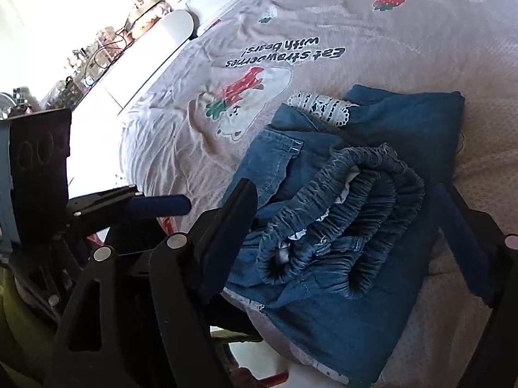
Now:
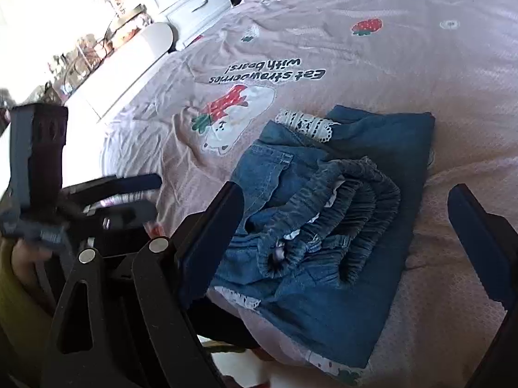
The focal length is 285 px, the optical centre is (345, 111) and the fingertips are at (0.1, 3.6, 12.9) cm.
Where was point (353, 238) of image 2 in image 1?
[369, 239]
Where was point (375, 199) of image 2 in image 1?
[396, 192]
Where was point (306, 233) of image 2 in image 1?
[313, 233]
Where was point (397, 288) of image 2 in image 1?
[417, 296]
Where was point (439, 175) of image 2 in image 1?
[469, 164]
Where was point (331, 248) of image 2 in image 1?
[341, 252]
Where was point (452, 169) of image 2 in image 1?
[484, 157]
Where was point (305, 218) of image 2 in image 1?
[312, 217]
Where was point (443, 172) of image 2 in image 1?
[474, 160]
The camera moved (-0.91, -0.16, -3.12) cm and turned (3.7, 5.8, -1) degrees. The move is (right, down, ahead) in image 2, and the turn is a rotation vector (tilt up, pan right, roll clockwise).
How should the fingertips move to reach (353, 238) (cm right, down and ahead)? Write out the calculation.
In image 1: (369, 239)
Lens distortion: small
Corrected for the turn = (369, 239) rotated by (-3.7, -5.8, 1) degrees = (338, 262)
Shift in y = 262 − 238 = 24 px
Pixels from centre = 262 − 111 = 151 px
Depth = (focal length × move down − pixels from centre × move ahead) ÷ shift = (285 × (-0.16) − 151 × (-3.12)) ÷ 24 = (-45.6 − (-471.12)) ÷ 24 = 425.52 ÷ 24 = 17.7 cm
Right of the camera ≈ 0.5 cm
Down from the camera ≈ 8.5 cm
From the fingertips = (right, down, depth) − fingertips = (0.5, 8.5, 17.7) − (0.1, 3.6, 12.9) = (0.4, 4.9, 4.8) cm
Between the fingers? no
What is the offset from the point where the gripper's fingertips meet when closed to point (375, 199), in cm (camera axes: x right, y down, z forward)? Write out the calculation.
In image 1: (396, 192)
Lens distortion: small
Corrected for the turn = (396, 192) rotated by (-3.7, -5.8, 1) degrees = (366, 212)
Shift in y = 212 − 199 = 13 px
Pixels from centre = 212 − 111 = 101 px
Depth = (focal length × move down − pixels from centre × move ahead) ÷ shift = (285 × (-0.16) − 101 × (-3.12)) ÷ 13 = (-45.6 − (-315.12)) ÷ 13 = 269.52 ÷ 13 = 20.7 cm
Right of the camera ≈ 2.3 cm
Down from the camera ≈ 6.6 cm
From the fingertips = (right, down, depth) − fingertips = (2.3, 6.6, 20.7) − (0.1, 3.6, 12.9) = (2.2, 3.0, 7.8) cm
Between the fingers? no
